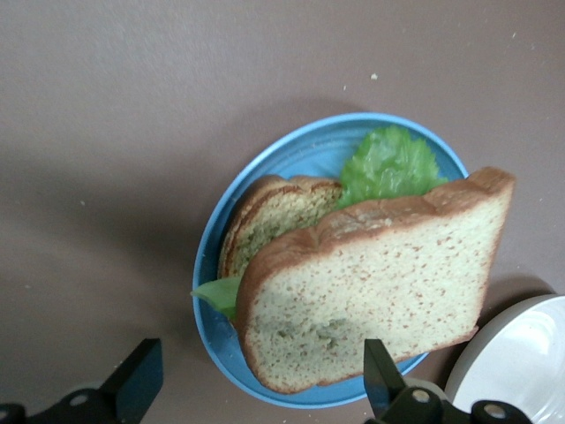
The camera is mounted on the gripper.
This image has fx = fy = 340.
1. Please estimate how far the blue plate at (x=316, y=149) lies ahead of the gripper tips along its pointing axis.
39 millimeters.
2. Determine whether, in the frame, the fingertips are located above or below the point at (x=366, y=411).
Above.
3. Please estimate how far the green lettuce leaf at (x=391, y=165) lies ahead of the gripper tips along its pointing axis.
31 millimeters.
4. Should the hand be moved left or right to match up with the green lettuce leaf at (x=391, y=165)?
Right.
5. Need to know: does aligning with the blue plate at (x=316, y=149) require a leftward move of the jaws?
Nope.
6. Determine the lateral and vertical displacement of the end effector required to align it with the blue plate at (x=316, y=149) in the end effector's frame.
Right: 28 millimeters, up: 97 millimeters.
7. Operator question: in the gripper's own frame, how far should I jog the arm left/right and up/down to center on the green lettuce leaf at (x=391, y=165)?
Right: 68 millimeters, up: 87 millimeters.
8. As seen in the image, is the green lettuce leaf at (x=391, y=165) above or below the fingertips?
Above.
